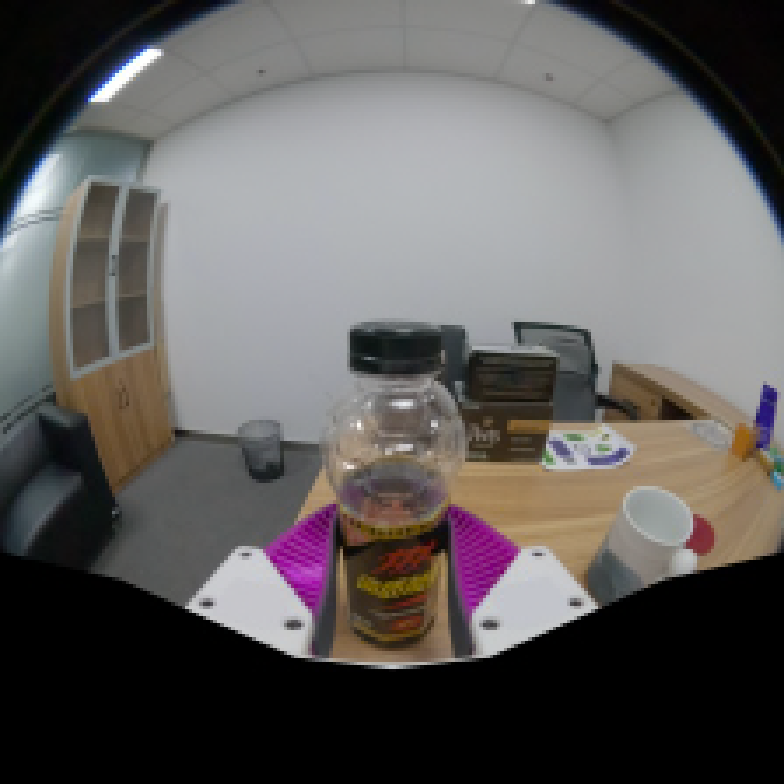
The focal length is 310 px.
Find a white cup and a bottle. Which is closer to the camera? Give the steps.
White cup: pixel (614, 568), depth ≈ 17.4 cm
Bottle: pixel (393, 449), depth ≈ 9.8 cm
Depths: 9.8 < 17.4
Closer to the camera: bottle
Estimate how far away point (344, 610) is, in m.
0.20
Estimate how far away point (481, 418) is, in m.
0.42
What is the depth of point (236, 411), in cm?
184.4
